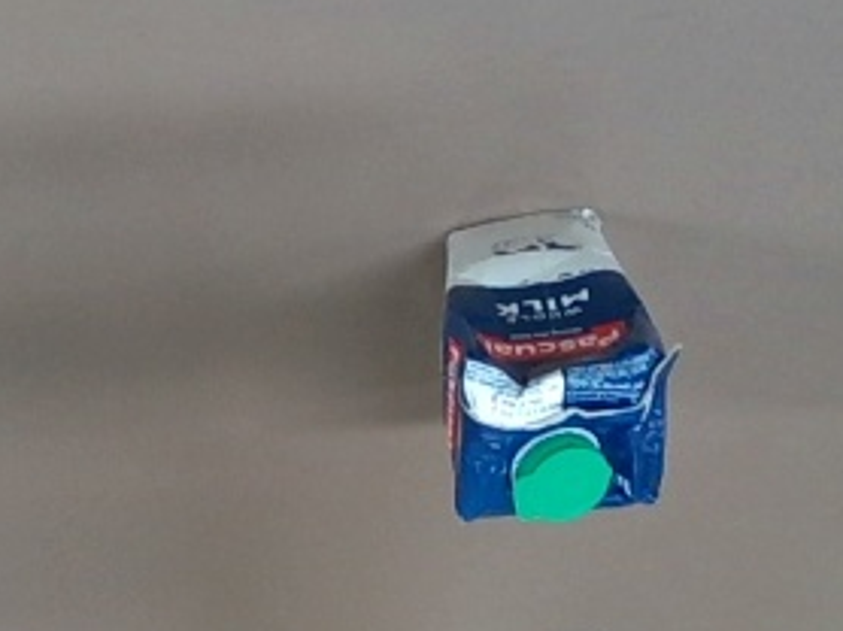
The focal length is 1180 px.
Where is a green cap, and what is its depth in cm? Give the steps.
Position in the image: (559, 480)
Edges: (513, 476), (614, 476)
Size in pixels = 614 - 513 = 101 px
Physical size ≈ 3.5 cm
Depth = focal length · physical size / size in pixels = 1180 · 3.5 / 101 = 40.9 cm
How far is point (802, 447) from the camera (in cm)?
59.5
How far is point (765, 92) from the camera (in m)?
0.553
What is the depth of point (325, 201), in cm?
59.1
